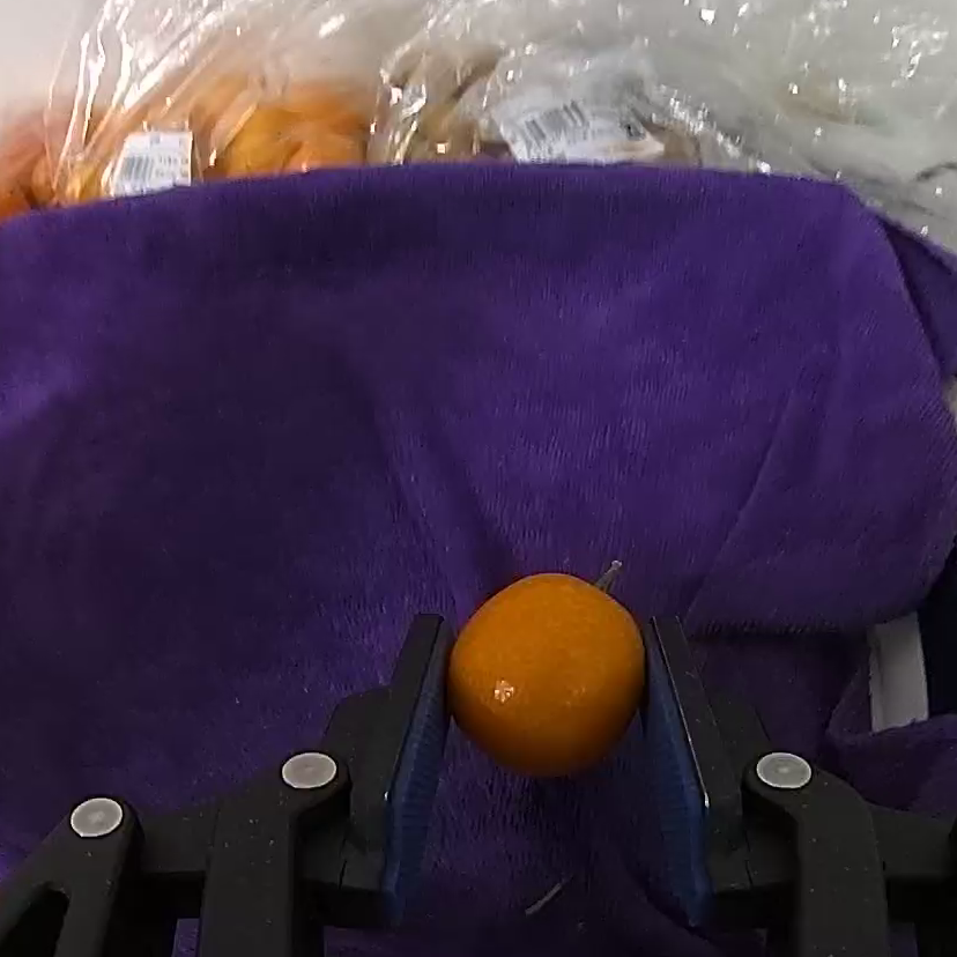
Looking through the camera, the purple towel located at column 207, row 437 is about 18.5 centimetres away.
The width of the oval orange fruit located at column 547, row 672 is 2.9 centimetres.
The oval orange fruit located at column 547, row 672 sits 9.9 centimetres from the camera.
